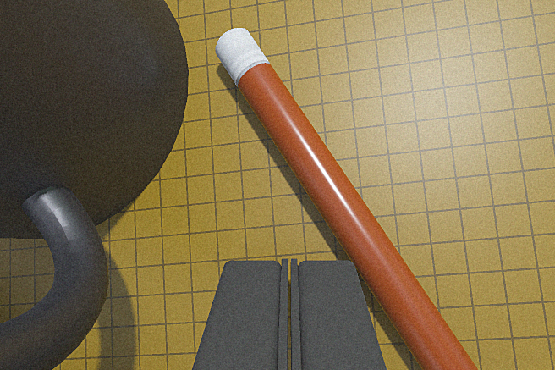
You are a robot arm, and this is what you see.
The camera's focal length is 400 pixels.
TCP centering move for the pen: Right: 0.6 inches, then up: 0.6 inches
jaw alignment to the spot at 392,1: Right: 1.1 inches, then up: 2.6 inches
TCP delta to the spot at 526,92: Right: 2.4 inches, then up: 1.7 inches, then forward: 0.9 inches
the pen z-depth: 3.7 inches
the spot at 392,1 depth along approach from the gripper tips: 1.6 inches
